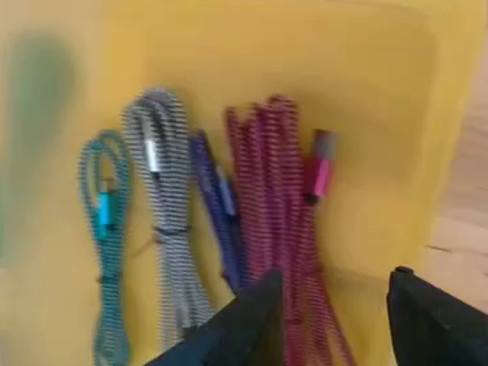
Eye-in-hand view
Work out how far left or right the tray at (411, 127) is from the claw. Use centimeters. Answer in JSON. Use signs: + is right.
=> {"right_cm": 3.7}
In the camera's picture, would you move the gripper up or down to point at the tray at (411, 127)? Answer in JSON.
=> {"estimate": "up"}
How far ahead of the fingertips is the tray at (411, 127), measured along the gripper's pointing direction? Use centimeters. Answer in JSON.
=> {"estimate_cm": 9.0}
